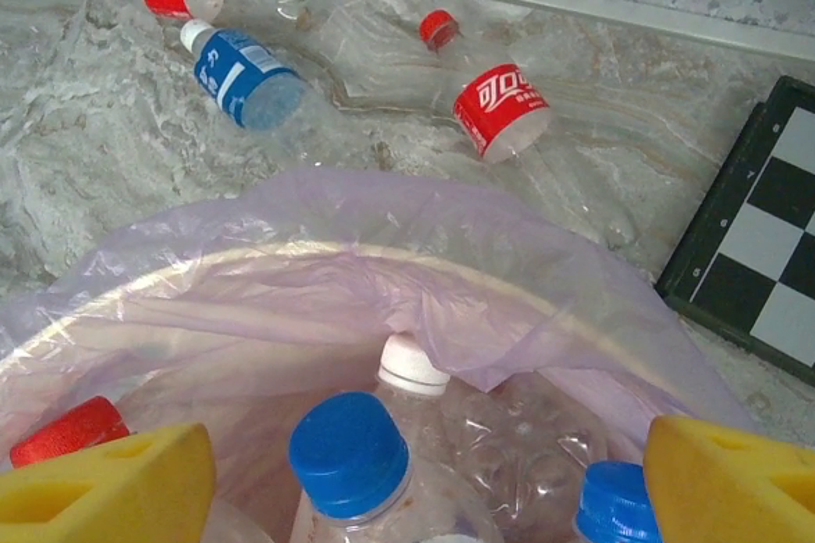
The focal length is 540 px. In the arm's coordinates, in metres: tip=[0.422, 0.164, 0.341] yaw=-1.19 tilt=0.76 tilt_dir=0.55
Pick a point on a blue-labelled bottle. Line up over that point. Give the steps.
Blue-labelled bottle: pixel (242, 78)
Spot straight below the gripper: (481, 426)
Gap right in the picture ~ -0.186 m
Gap up in the picture ~ 0.266 m
Picture right, in the arm's axes = (cos(yaw), sin(yaw)) = (cos(-1.19), sin(-1.19)) = (0.372, -0.928)
Picture up, in the arm's axes = (-sin(yaw), cos(yaw)) = (0.928, 0.372)
Move = gap right * picture right + gap up * picture up = -0.186 * (0.372, -0.928) + 0.266 * (0.928, 0.372) = (0.178, 0.272) m
New position = tip + move = (0.422, 0.164) + (0.178, 0.272) = (0.600, 0.436) m
Distance to move = sqrt(0.178**2 + 0.272**2) = 0.325 m
Already lined up (within 0.02 m)? 0.325 >= 0.02, so no
